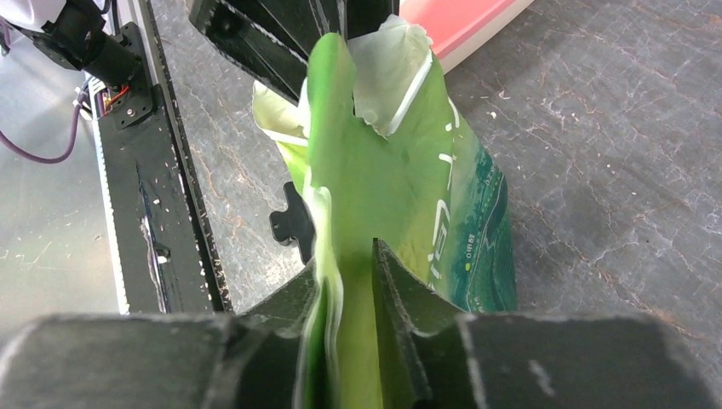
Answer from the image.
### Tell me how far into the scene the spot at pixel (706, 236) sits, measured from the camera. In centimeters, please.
30.3 centimeters

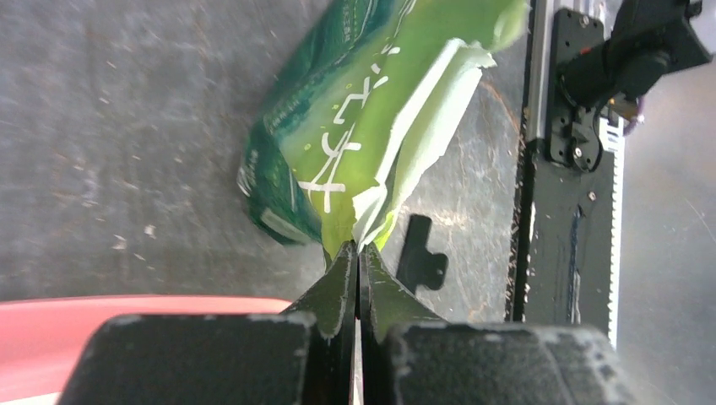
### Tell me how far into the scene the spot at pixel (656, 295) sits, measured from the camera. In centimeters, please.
44.0 centimeters

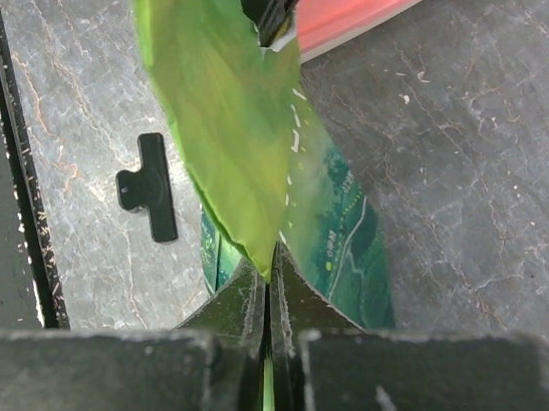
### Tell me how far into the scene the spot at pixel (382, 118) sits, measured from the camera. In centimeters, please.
38.0 centimeters

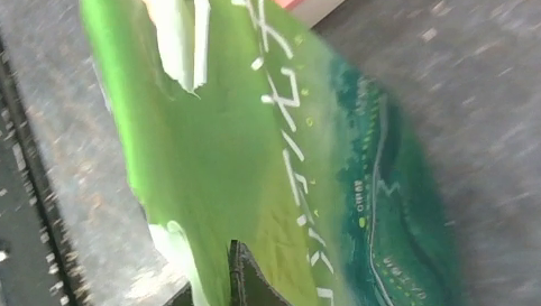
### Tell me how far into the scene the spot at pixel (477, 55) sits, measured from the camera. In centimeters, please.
38.3 centimeters

